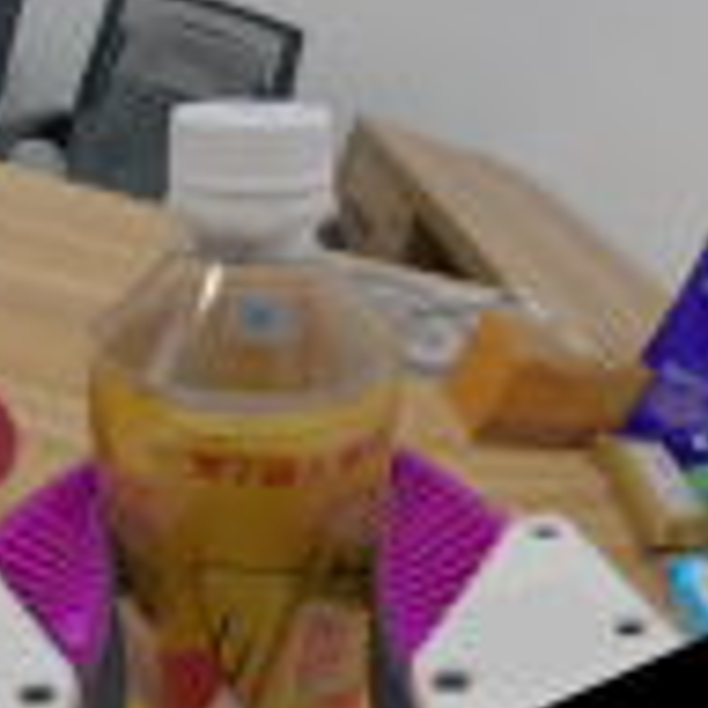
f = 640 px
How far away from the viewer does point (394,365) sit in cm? 10.6 cm
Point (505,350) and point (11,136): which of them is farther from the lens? point (11,136)
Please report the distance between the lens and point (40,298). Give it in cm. 38.6 cm
